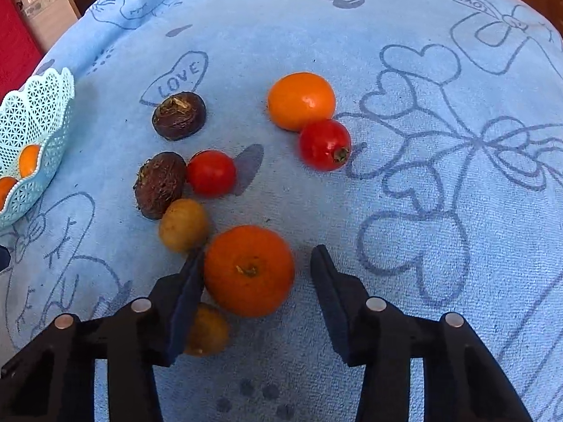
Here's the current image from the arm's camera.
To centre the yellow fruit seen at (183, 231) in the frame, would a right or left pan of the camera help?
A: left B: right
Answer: A
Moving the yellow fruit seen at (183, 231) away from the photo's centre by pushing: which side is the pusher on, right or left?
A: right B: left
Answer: A
